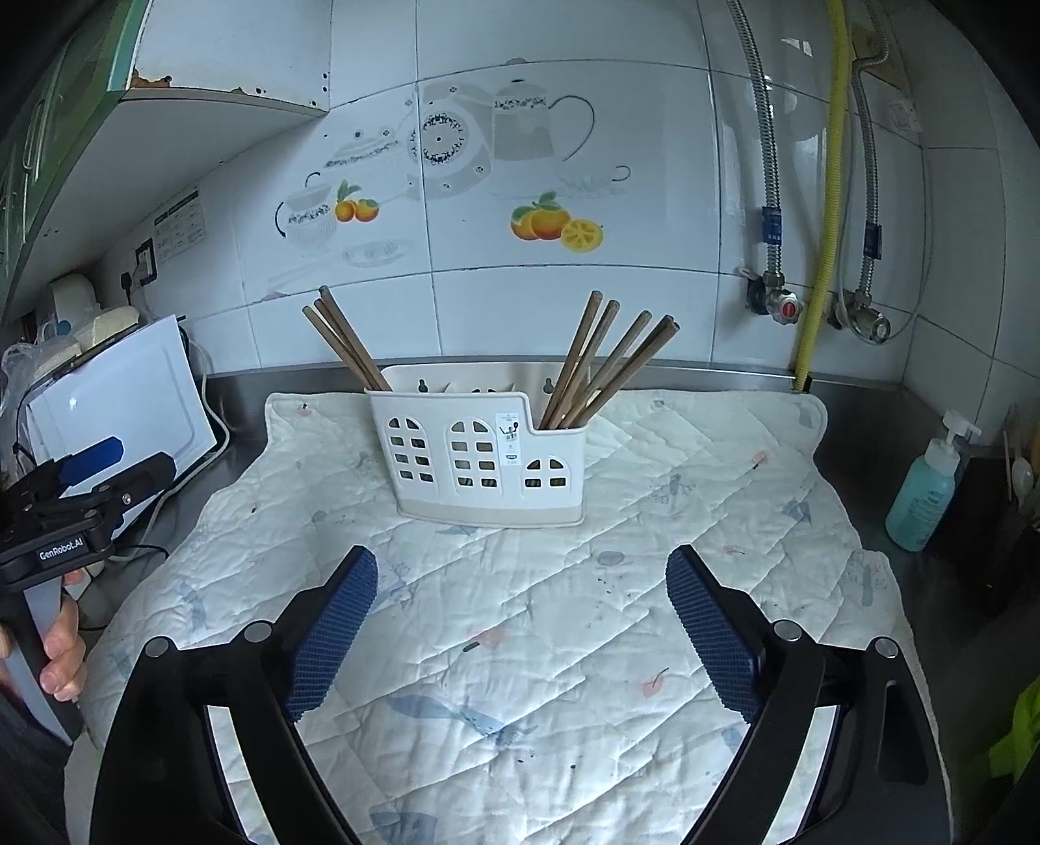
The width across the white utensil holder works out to 18.8 centimeters.
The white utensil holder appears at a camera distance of 35.1 centimeters.
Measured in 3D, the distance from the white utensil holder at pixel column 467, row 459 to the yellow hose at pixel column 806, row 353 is 41.2 centimeters.
